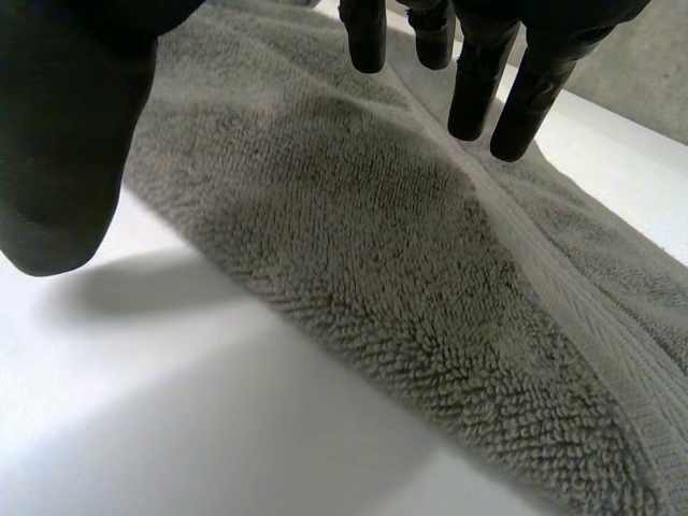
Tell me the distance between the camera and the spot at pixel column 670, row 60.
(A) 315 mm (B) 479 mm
(B)
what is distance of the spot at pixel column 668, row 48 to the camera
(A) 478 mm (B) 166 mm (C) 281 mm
(A)
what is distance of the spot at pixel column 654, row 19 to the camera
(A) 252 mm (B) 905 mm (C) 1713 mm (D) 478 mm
(D)
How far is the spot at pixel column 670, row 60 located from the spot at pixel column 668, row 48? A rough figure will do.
13 mm
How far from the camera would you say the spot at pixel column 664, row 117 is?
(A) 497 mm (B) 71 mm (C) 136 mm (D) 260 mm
(A)
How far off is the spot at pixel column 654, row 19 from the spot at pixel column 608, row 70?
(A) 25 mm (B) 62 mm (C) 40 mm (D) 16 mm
(B)
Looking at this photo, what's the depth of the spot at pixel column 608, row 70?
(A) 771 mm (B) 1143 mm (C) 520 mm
(C)
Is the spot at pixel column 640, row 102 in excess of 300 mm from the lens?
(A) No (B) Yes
(B)
